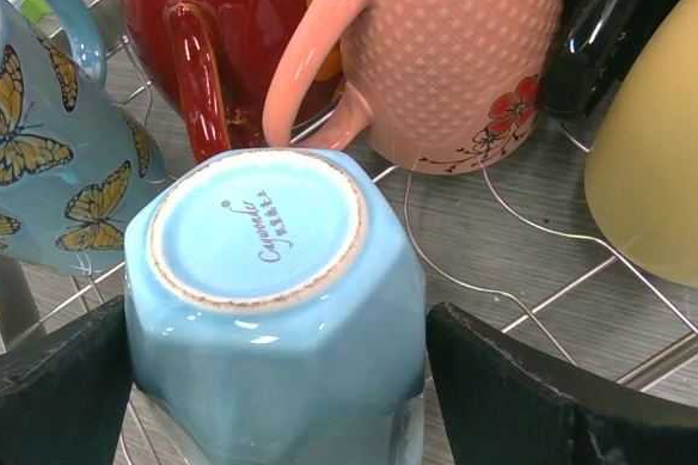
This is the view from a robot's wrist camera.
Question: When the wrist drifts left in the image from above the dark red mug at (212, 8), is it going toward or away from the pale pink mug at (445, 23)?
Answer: Away from

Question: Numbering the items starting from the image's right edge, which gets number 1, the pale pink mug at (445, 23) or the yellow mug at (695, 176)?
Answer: The yellow mug

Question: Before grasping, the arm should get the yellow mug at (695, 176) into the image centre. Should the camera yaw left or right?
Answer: Right

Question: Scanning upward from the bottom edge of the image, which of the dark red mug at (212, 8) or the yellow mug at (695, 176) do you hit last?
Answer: The dark red mug

